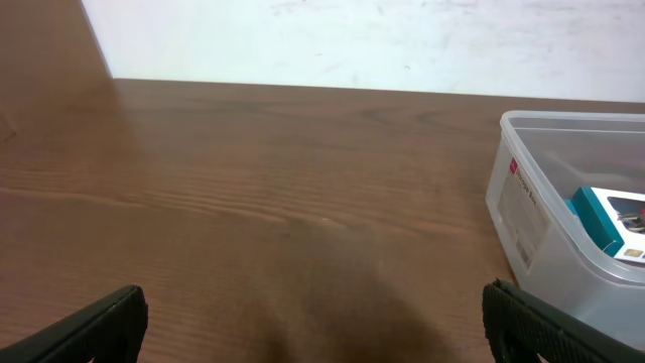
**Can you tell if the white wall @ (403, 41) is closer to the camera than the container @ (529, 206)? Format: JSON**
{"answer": false}

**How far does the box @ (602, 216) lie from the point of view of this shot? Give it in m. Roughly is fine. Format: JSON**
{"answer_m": 0.30}

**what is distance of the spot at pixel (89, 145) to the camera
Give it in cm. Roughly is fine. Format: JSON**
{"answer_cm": 46}

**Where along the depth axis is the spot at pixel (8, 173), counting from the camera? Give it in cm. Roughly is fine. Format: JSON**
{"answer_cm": 41}

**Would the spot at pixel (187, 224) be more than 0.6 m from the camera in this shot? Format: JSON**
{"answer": false}

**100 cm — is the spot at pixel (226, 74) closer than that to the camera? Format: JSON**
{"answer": true}

